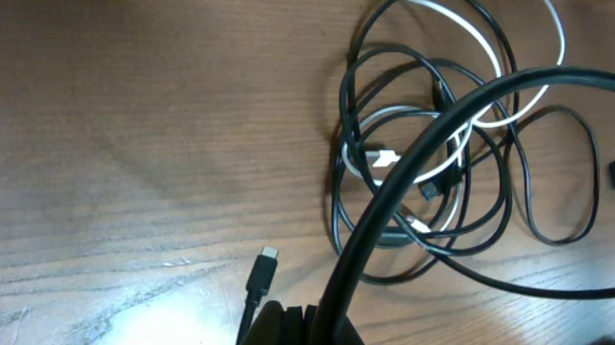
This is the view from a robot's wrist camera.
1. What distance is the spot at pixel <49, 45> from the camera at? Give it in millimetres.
I'd say 205 mm.
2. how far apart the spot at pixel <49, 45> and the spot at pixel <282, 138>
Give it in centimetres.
About 13.9 cm.
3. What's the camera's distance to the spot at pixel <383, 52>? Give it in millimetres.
302 mm or so.
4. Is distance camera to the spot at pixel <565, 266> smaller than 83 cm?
Yes
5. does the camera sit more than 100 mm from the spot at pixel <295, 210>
Yes
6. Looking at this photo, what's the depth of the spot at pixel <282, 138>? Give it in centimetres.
It's 26.8 cm away.
